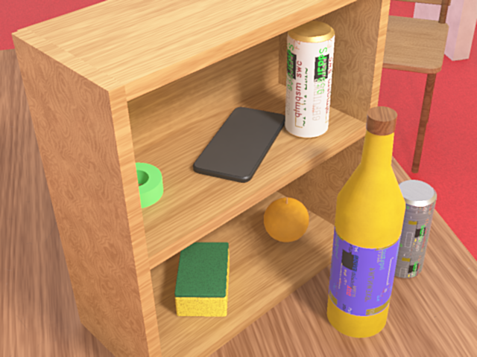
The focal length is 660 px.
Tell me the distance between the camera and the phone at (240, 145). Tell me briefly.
About 789 mm.

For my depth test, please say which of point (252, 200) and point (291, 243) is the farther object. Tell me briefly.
Point (291, 243), by depth.

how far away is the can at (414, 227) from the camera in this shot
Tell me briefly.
Close to 846 mm.

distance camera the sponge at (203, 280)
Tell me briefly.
The sponge at (203, 280) sits about 833 mm away.

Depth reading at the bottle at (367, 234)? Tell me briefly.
725 mm from the camera.

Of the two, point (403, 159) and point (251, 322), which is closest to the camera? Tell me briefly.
That's point (251, 322).

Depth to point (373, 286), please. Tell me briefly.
About 772 mm.

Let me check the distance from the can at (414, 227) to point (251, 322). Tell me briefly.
About 241 mm apart.

